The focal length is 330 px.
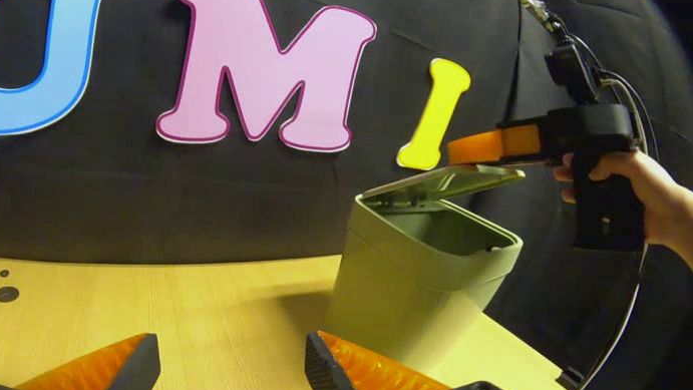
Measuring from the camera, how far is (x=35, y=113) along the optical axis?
0.273 metres

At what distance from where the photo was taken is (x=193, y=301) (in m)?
0.503

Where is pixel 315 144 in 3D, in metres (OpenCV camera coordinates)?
(-0.054, -0.103, 0.582)

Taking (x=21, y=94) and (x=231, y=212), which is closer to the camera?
(x=21, y=94)

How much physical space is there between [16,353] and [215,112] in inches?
21.02

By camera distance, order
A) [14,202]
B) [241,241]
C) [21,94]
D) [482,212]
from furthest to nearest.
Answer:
[482,212]
[241,241]
[14,202]
[21,94]

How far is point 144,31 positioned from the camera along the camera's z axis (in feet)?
1.080

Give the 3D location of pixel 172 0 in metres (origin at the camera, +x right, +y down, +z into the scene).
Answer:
(-0.213, -0.322, 0.330)

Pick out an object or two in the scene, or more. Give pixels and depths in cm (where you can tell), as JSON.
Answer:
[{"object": "cable", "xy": [621, 328]}, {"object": "wooden table", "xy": [189, 308], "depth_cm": 48.2}, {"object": "pale green desktop bin", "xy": [419, 288], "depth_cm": 35.0}]

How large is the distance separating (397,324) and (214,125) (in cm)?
42.1

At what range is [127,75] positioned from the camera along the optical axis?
34.5cm

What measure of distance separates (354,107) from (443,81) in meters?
0.272

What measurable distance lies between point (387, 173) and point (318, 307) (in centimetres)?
35.1

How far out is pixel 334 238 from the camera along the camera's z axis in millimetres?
733

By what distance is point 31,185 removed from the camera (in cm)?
32.0

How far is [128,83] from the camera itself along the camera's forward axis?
35.1cm

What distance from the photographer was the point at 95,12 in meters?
0.268

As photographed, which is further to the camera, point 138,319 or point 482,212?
point 482,212
